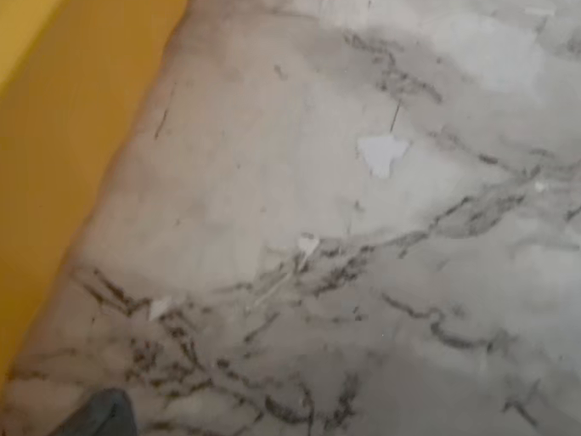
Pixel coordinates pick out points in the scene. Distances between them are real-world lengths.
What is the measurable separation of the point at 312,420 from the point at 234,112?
0.085m

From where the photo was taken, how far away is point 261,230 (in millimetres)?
162

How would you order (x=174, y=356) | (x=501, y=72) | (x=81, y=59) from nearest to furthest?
(x=81, y=59) < (x=174, y=356) < (x=501, y=72)

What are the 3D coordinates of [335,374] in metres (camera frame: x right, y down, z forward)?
(0.012, 0.033, 0.144)

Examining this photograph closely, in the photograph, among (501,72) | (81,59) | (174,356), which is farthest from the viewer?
(501,72)

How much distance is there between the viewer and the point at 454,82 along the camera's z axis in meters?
0.176

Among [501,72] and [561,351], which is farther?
[501,72]

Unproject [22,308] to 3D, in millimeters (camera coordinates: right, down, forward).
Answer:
(-56, 16, 144)

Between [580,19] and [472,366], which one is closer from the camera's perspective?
[472,366]

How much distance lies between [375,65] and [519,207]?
6.4 cm

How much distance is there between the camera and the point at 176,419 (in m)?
0.145

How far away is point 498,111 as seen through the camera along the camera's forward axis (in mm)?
170

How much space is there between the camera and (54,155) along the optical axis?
0.134 m

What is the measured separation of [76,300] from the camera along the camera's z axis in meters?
0.160

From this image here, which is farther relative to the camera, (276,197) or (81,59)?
(276,197)

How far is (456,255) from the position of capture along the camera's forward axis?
153 mm

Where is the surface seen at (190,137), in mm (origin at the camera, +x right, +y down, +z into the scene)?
(-28, -23, 177)

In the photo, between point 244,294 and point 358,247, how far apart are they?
31 mm

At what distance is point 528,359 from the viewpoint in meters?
0.140

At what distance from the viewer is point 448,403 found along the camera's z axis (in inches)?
5.44

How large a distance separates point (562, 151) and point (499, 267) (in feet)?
0.138

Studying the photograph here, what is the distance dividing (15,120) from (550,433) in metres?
0.128

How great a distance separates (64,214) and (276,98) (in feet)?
0.216
